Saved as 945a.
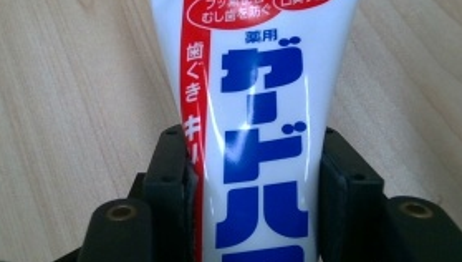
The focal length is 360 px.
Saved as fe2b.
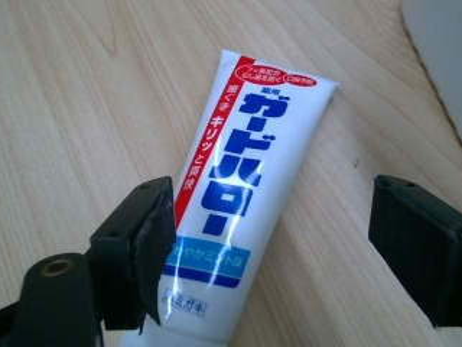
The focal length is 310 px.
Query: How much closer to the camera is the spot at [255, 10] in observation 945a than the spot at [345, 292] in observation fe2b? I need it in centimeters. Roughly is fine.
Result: 6 centimeters
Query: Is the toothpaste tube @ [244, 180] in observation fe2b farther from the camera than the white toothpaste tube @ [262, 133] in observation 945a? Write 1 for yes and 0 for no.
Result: 1
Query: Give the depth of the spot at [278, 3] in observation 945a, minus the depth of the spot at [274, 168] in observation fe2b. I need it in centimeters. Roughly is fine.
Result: -6 centimeters
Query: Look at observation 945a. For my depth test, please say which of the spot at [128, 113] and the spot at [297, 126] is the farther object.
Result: The spot at [128, 113]
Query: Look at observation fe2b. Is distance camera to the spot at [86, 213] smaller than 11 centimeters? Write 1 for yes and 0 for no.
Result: 0
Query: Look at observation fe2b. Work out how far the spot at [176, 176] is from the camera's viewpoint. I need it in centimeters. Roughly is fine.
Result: Around 16 centimeters
